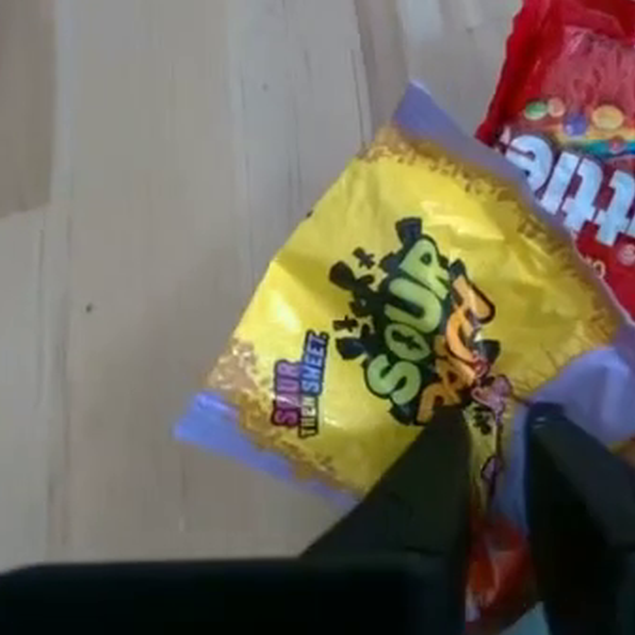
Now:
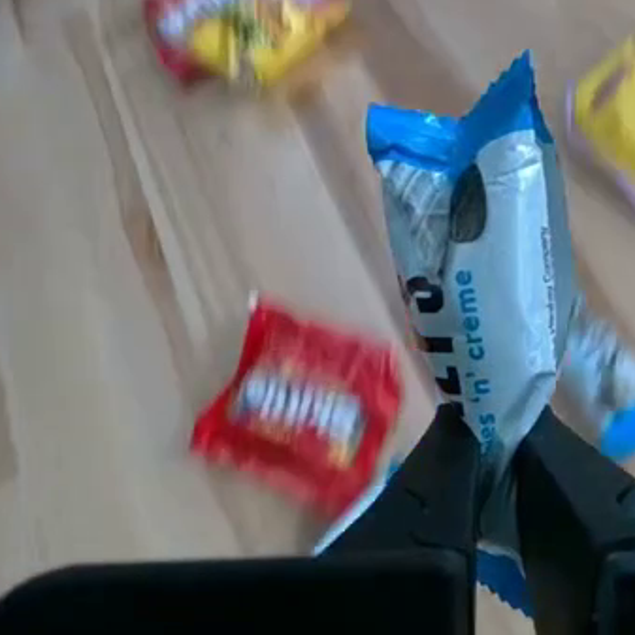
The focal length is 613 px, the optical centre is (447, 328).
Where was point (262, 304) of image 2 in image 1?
out of view
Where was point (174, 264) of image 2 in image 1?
out of view
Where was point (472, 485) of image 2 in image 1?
on the gripper
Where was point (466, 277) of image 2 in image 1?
moved
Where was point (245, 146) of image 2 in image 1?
out of view
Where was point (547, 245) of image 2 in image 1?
moved
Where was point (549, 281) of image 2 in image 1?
moved
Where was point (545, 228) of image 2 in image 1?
moved
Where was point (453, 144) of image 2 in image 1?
moved
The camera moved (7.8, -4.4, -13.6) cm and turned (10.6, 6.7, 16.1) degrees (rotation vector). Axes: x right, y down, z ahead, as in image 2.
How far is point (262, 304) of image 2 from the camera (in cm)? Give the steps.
In image 1: out of view, so can't triangulate
Depth ≈ 26.7 cm
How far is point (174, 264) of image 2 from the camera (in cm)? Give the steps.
In image 1: out of view, so can't triangulate
Depth ≈ 29.8 cm
